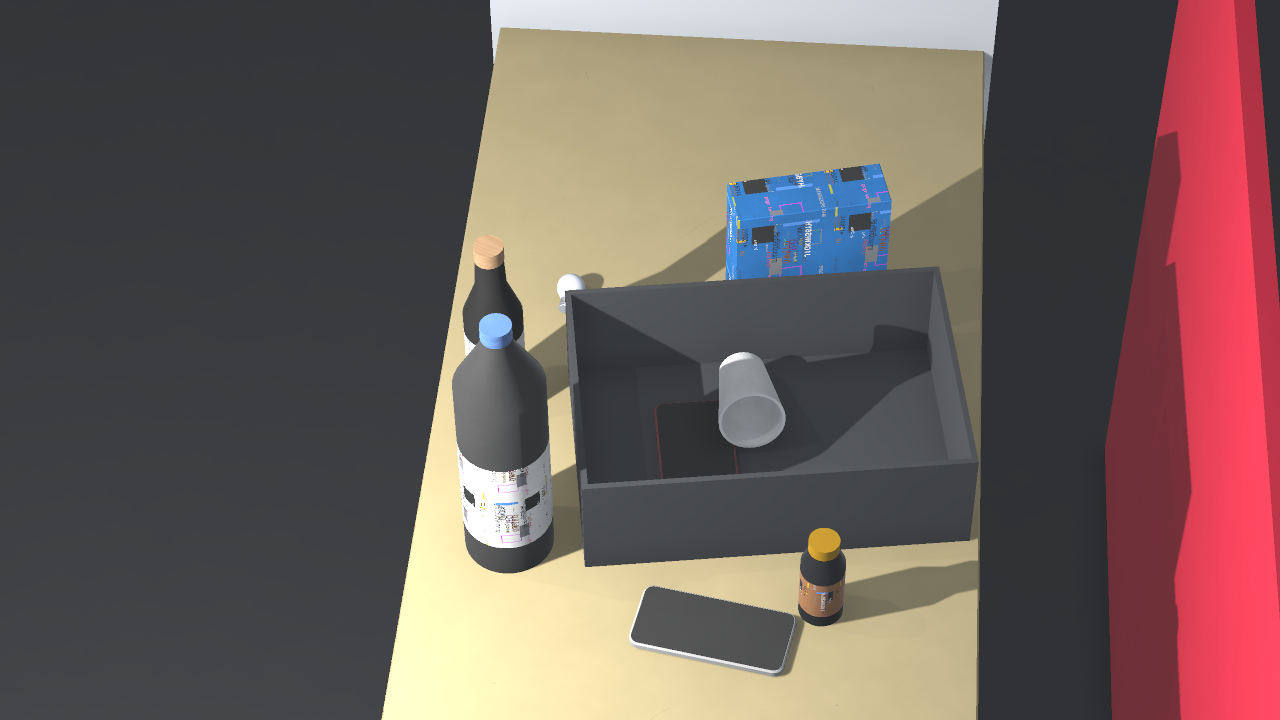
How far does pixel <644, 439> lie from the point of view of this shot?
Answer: roughly 3.02 metres
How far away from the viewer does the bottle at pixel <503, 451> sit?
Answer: roughly 2.78 metres
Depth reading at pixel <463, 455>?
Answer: roughly 2.81 metres
